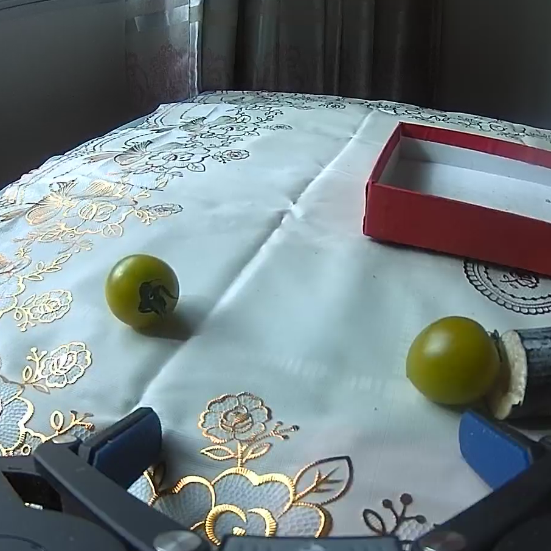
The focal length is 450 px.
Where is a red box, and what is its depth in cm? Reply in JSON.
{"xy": [422, 202], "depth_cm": 23.8}
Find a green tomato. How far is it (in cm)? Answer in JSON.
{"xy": [142, 284], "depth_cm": 18.3}
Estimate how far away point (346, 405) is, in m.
0.162
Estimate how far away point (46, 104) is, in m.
0.643
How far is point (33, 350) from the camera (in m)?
0.178
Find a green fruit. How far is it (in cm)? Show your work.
Position in the image: (453, 358)
Endpoints: (422, 393), (485, 330)
Span in pixels = sqrt((485 - 422)^2 + (393 - 330)^2) = 89 px
Actual span: about 3.2 cm
Depth = focal length * actual span / span in pixels = 450 * 3.2 / 89 = 16.2 cm
